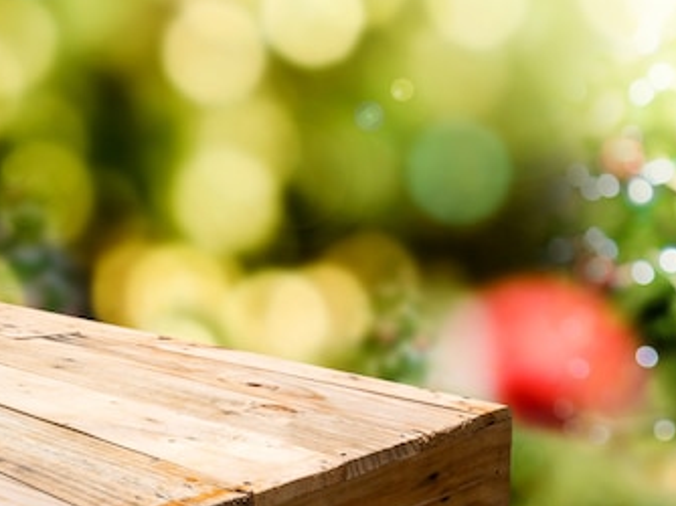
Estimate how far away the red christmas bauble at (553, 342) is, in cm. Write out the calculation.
Edge pixels: (434, 349), (637, 349)
Physical span: about 37.9 cm
Span in the image = 637 - 434 = 203 px
Focal length: about 1140 px
Distance from the camera = focal length * physical span / span in the image = 1140 * 37.9 / 203 = 212.8 cm
